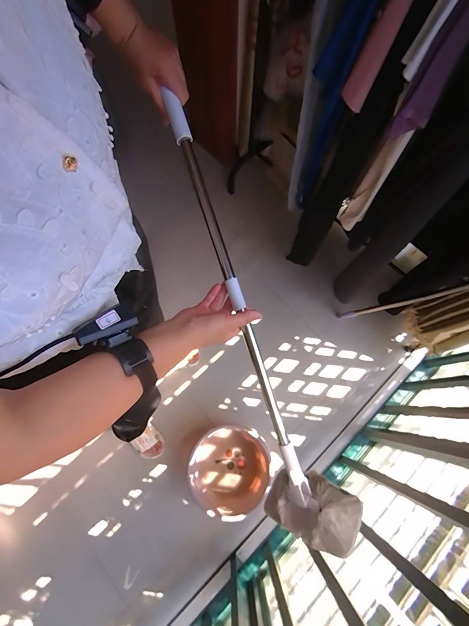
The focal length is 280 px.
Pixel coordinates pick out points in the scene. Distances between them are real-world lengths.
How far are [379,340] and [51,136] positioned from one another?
139.3cm

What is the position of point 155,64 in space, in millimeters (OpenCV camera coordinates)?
(-121, -379, 430)

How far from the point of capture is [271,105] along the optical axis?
116.0 cm

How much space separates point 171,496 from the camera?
1.072 m

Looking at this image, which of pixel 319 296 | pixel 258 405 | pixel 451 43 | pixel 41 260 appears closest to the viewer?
pixel 41 260

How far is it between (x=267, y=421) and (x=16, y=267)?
1.087 m

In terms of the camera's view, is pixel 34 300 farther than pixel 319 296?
No

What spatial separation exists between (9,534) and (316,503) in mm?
1187

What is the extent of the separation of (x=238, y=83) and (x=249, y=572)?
180.5 cm

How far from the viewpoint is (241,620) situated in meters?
0.710

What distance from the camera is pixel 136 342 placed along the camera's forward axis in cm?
33.2

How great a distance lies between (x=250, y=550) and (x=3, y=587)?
0.840m

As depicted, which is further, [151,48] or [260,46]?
[260,46]

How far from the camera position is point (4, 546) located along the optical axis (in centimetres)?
98.8

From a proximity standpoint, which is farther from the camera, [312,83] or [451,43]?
[312,83]

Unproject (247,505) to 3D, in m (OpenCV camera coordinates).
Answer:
(0.049, 0.698, 1.021)

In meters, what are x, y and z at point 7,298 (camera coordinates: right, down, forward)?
(-0.137, -0.009, 0.170)

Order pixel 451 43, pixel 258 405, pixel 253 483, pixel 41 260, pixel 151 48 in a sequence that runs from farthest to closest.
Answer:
pixel 258 405
pixel 253 483
pixel 451 43
pixel 151 48
pixel 41 260

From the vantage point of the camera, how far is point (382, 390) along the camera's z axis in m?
1.374

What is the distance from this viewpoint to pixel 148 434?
1113 millimetres

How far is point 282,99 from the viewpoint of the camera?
1.093m

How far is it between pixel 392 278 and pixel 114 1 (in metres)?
1.218

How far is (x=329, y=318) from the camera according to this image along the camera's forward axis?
137.5 cm
